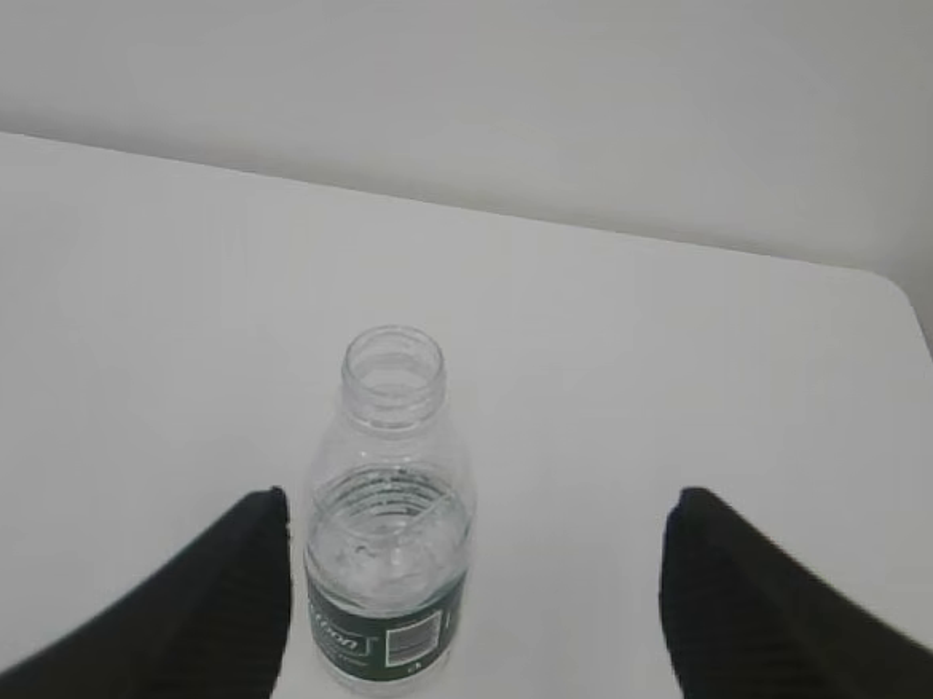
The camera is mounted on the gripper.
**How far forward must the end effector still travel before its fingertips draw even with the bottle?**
11.1 centimeters in the pointing direction.

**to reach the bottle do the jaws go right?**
Nope.

